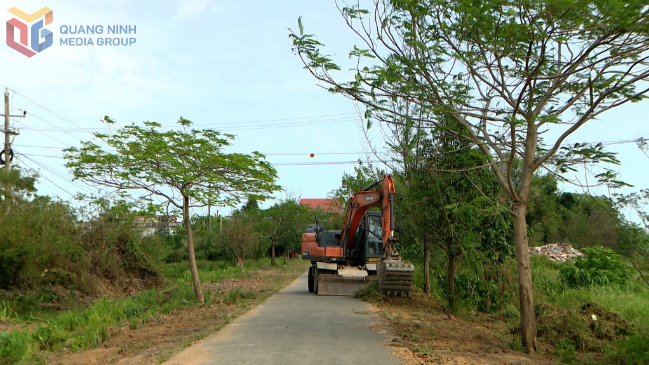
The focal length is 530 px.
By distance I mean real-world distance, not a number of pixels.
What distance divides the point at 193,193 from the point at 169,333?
14.4 feet

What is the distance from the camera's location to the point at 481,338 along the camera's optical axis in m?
10.5

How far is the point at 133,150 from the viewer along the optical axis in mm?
13742

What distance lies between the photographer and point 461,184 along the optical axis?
13.5 metres

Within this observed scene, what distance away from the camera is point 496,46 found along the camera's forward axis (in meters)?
8.70

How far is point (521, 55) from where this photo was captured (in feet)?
29.0

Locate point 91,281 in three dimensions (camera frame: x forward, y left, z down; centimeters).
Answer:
(1916, 845, 359)

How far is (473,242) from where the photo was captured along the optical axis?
43.4 feet

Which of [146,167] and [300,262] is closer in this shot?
[146,167]

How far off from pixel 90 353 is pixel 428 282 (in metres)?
11.0

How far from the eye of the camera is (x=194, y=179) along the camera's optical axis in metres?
14.4

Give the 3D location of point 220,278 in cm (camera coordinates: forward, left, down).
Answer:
(2583, 510, 471)

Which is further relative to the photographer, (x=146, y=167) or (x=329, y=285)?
(x=329, y=285)

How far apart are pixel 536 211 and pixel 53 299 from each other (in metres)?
38.2

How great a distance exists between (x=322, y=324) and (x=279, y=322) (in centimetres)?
105

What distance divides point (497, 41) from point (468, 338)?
5764 mm

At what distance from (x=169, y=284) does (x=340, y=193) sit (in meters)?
10.6

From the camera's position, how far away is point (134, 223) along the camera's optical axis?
22422mm

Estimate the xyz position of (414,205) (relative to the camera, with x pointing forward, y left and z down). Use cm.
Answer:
(1445, -245, 62)

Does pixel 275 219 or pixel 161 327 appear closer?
pixel 161 327

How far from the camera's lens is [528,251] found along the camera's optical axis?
30.5ft

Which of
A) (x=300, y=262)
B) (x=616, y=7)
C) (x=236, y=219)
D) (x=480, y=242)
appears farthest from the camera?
(x=300, y=262)

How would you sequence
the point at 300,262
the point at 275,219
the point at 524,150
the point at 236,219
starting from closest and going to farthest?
the point at 524,150 < the point at 236,219 < the point at 275,219 < the point at 300,262
